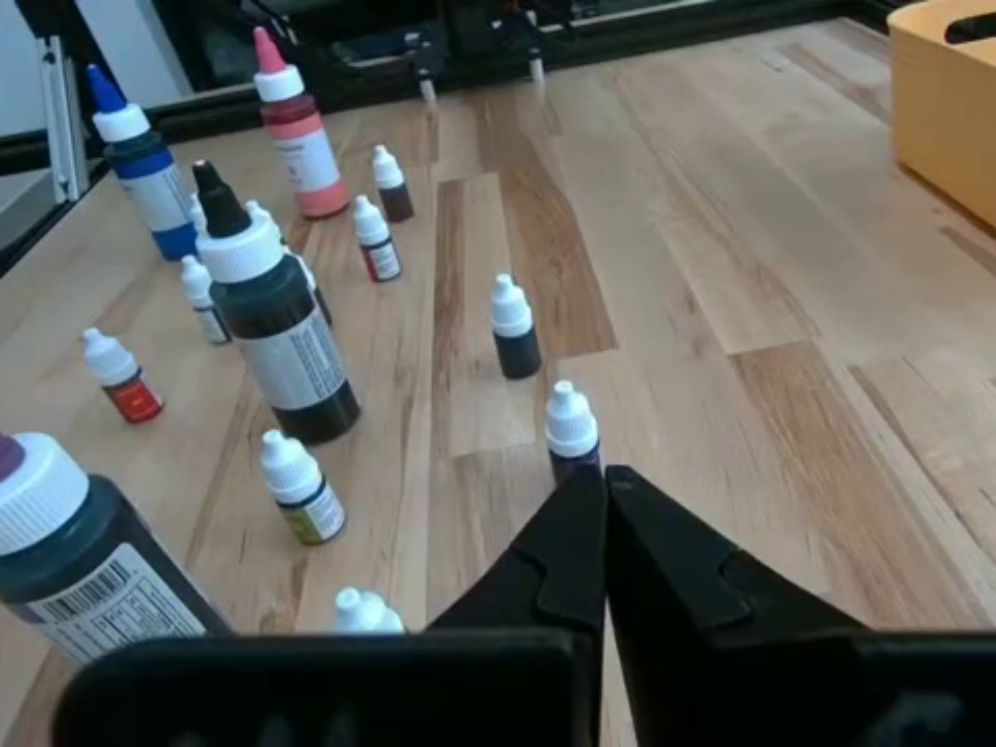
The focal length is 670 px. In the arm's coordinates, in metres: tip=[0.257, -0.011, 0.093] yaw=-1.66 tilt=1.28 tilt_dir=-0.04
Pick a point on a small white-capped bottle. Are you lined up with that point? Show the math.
Small white-capped bottle: pixel (364, 615)
Spot straight below the gripper: below the image
Offset right in the image ≈ -0.069 m
Offset up in the image ≈ 0.024 m
Image right, in the arm's axes = (cos(yaw), sin(yaw)) = (cos(-1.66), sin(-1.66)) = (-0.089, -0.996)
Image up, in the arm's axes = (-sin(yaw), cos(yaw)) = (0.996, -0.089)
Move = offset right × image right + offset up × image up = -0.069 × (-0.089, -0.996) + 0.024 × (0.996, -0.089) = (0.030, 0.067) m
Target = tip + move = (0.257, -0.011) + (0.030, 0.067) = (0.287, 0.056) m
Length of the move = √(0.030² + 0.067²) = 0.073 m
Lined up (within 0.02 m)? 0.073 ≥ 0.02, so no
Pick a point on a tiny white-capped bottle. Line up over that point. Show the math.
Tiny white-capped bottle: pixel (295, 480)
Spot straight below the gripper: below the image
Offset right in the image ≈ -0.109 m
Offset up in the image ≈ 0.084 m
Image right, in the arm's axes = (cos(yaw), sin(yaw)) = (cos(-1.66), sin(-1.66)) = (-0.089, -0.996)
Image up, in the arm's axes = (-sin(yaw), cos(yaw)) = (0.996, -0.089)
Move = offset right × image right + offset up × image up = -0.109 × (-0.089, -0.996) + 0.084 × (0.996, -0.089) = (0.093, 0.101) m
Target = tip + move = (0.257, -0.011) + (0.093, 0.101) = (0.350, 0.090) m
Length of the move = √(0.093² + 0.101²) = 0.137 m
Lined up to begin with (within 0.02 m)? 0.137 ≥ 0.02, so no
